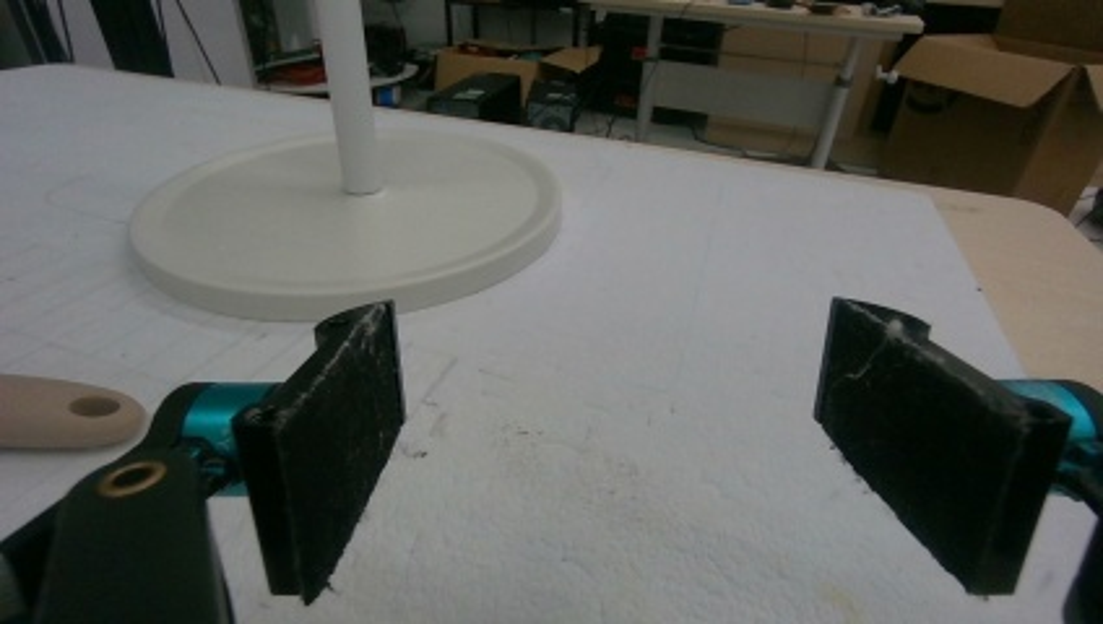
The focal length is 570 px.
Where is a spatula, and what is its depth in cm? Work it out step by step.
Pixel: (63, 414)
Opposite edges: (71, 447), (74, 382)
Apparent size = sqrt((74 - 71)^2 + (447 - 382)^2) = 65 px
True size ≈ 1.9 cm
Depth = focal length * true size / apparent size = 570 * 1.9 / 65 = 16.7 cm
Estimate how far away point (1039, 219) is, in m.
0.363
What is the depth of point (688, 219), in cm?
30.7
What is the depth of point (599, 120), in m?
2.652
